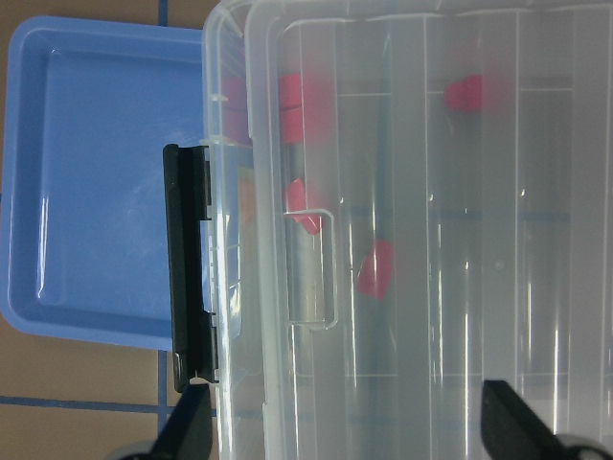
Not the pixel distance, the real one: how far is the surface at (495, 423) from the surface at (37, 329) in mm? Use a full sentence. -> From the surface at (495, 423) to the surface at (37, 329) it is 497 mm.
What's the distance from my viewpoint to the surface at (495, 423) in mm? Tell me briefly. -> The scene depth at the surface at (495, 423) is 135 mm.
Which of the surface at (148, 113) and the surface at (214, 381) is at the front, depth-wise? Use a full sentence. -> Between the surface at (148, 113) and the surface at (214, 381), the one that comes first in depth is the surface at (214, 381).
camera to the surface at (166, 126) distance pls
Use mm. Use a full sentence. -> Seen from the camera, the surface at (166, 126) lies at a depth of 477 mm.
